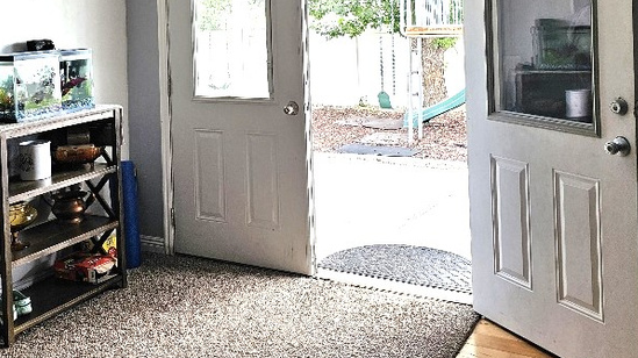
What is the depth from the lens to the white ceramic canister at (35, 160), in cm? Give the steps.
Edges: (35, 139), (35, 181)
Physical size across the view ≈ 20.8 cm
Size in the image = 181 − 139 = 42 px
Focal length ≈ 760 px
Distance = focal length × physical size ÷ size in the image = 760 × 20.8 ÷ 42 = 376.4 cm
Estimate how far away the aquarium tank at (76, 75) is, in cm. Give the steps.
Edges: (75, 49), (78, 109)
Physical size across the view ≈ 32.2 cm
Size in the image = √((78 − 75)² + (109 − 49)²) = 60 px
Distance = focal length × physical size ÷ size in the image = 760 × 32.2 ÷ 60 = 407.9 cm
